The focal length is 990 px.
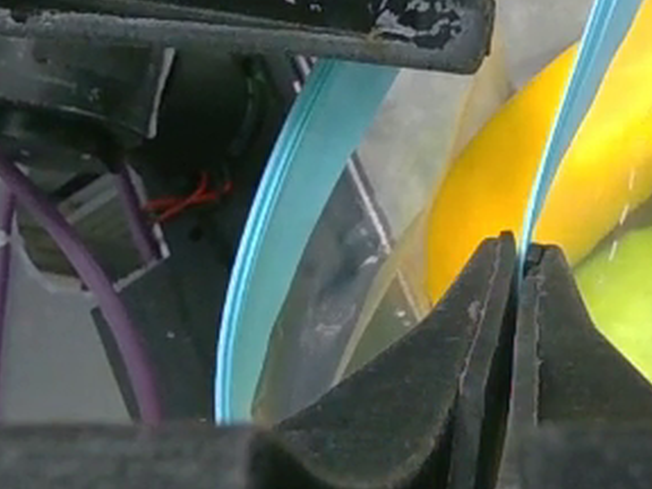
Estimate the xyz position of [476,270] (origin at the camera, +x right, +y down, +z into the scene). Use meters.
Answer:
(0.020, 0.003, 0.130)

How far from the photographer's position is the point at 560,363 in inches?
3.70

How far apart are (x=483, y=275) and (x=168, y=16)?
6.1cm

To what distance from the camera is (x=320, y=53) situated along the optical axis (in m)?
0.150

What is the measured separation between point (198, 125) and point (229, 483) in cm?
37.8

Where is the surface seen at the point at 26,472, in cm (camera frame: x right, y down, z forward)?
(-1.0, 0.7, 3.7)

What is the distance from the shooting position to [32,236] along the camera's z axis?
0.467 meters

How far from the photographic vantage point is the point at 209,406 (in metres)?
0.432

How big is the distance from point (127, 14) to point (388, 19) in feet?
0.121

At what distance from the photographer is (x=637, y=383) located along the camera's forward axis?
0.088 meters

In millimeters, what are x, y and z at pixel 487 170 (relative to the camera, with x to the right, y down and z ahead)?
(34, -15, 203)

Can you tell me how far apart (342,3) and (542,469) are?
124 millimetres

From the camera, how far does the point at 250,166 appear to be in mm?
435

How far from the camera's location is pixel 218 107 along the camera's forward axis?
1.351 ft

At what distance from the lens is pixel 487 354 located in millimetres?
100

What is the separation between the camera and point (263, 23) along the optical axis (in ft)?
0.491

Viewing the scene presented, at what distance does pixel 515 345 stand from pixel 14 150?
0.284 meters
